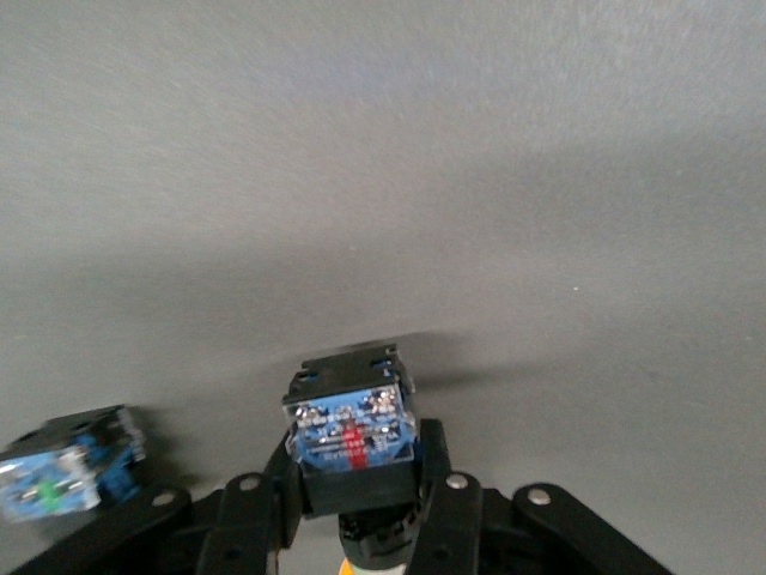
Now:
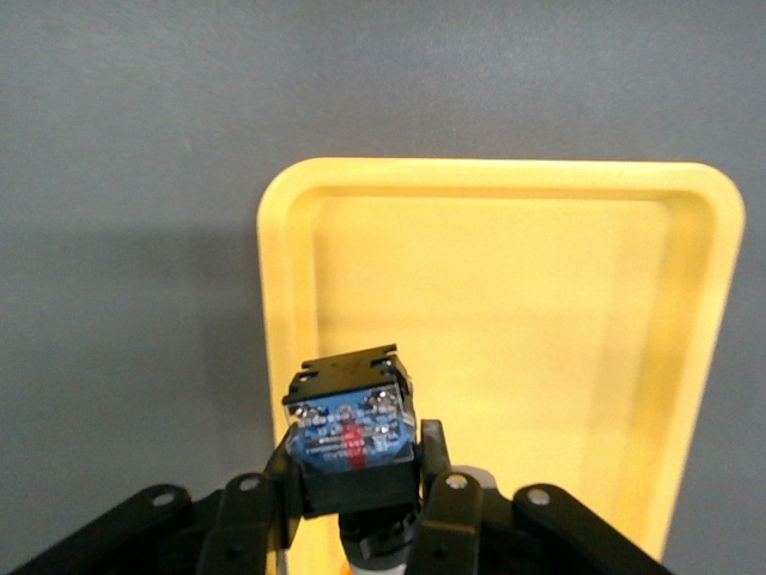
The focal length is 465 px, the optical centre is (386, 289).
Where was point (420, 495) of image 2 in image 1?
moved
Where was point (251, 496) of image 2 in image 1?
on the gripper
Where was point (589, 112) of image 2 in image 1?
out of view
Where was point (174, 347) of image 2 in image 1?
[724, 484]
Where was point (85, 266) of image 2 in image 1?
[586, 378]
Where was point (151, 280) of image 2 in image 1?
[701, 382]
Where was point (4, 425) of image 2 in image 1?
out of view
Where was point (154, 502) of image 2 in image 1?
on the gripper
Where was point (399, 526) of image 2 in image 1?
moved
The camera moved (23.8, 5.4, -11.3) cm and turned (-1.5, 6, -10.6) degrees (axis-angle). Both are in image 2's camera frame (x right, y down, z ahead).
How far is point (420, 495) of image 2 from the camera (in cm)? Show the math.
Same point in image 1: it moved, so can't triangulate
Depth ~ 14.0 cm
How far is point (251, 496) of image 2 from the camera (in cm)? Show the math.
Same point in image 1: it moves with the camera, so can't triangulate
Depth ~ 11.2 cm
